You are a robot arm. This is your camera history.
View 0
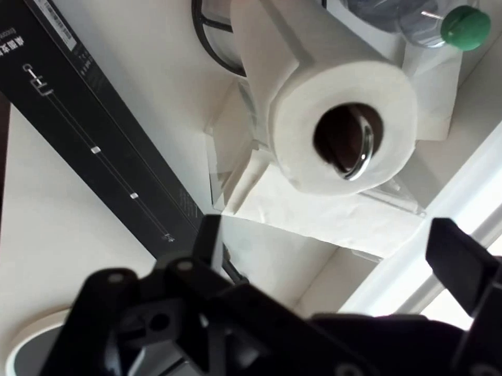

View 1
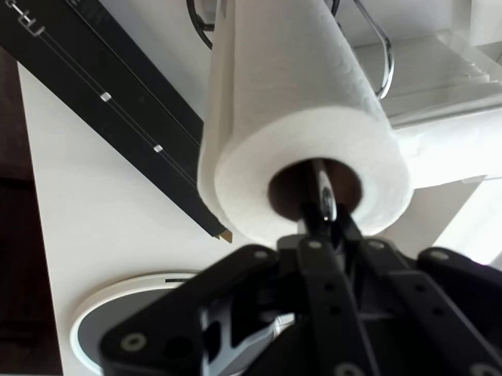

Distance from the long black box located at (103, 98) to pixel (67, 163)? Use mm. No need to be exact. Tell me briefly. Looks like 176mm.
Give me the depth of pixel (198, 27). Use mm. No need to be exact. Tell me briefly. About 447mm from the camera.
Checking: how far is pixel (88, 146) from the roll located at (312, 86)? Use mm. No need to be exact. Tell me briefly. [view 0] My estimate is 374mm.
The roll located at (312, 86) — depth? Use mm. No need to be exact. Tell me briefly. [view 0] Depth: 200mm.
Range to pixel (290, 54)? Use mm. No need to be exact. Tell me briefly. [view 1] Roughly 167mm.
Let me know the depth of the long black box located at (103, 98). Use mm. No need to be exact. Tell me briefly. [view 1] Looks like 431mm.
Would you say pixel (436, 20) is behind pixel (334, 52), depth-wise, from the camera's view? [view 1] Yes
